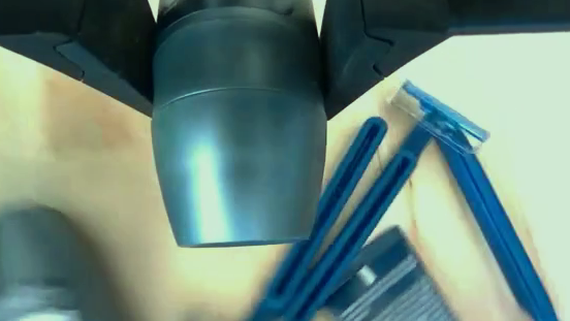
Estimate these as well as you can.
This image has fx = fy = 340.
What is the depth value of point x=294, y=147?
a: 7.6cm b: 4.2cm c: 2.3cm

a

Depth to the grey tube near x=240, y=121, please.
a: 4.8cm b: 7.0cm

b

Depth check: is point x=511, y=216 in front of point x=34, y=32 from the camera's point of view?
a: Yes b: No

b

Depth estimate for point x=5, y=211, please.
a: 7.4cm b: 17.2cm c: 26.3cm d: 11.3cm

d

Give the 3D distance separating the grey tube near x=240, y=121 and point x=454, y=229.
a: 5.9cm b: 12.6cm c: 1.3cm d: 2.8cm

b

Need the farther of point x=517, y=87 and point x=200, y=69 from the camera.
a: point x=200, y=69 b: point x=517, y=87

b

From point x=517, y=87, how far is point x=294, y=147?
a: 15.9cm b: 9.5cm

a

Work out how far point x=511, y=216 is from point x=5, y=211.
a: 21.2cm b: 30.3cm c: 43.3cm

a

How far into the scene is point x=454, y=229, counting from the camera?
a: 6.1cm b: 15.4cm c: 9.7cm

b

